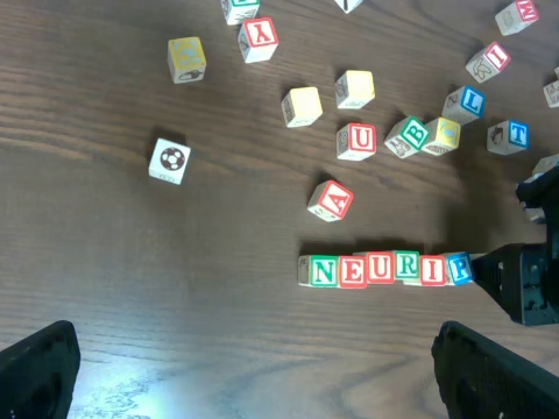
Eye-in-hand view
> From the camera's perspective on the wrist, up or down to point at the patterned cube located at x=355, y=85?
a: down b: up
b
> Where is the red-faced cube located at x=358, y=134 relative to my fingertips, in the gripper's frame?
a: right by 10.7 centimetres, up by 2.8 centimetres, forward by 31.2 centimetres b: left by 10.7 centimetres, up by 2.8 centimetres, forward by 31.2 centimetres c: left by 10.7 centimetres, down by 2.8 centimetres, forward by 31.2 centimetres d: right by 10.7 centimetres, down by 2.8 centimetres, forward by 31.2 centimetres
d
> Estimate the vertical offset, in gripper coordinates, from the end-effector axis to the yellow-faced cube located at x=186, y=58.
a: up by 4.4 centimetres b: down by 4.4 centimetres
a
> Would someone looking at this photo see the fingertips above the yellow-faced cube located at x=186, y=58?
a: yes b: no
b
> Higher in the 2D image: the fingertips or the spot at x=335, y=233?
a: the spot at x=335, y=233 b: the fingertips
a
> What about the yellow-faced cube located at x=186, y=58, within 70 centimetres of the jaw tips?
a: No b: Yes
b
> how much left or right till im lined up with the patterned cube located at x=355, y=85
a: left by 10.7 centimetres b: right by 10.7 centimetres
b
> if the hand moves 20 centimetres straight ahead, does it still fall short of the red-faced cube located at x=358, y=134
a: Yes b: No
a
